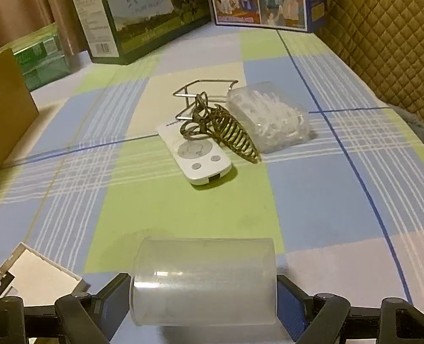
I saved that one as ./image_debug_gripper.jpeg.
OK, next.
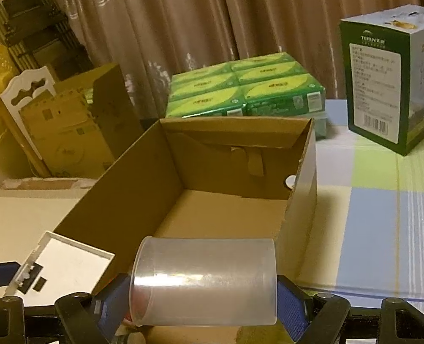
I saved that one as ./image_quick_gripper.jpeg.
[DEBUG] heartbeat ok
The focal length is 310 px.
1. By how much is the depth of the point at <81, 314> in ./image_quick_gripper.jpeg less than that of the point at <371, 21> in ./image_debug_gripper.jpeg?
537 mm
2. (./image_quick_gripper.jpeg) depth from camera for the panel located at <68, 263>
approx. 214 mm
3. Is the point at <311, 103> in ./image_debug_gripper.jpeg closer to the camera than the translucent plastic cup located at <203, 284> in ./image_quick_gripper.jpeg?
nope
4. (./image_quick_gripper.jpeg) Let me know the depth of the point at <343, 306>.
approx. 83 mm
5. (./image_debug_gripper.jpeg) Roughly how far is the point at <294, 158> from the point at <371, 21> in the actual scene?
approx. 568 mm
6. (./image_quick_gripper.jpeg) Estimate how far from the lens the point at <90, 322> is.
approx. 73 mm
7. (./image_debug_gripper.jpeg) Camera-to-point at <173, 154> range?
approx. 292 mm
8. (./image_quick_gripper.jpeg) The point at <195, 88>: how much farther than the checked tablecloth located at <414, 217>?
approx. 238 mm
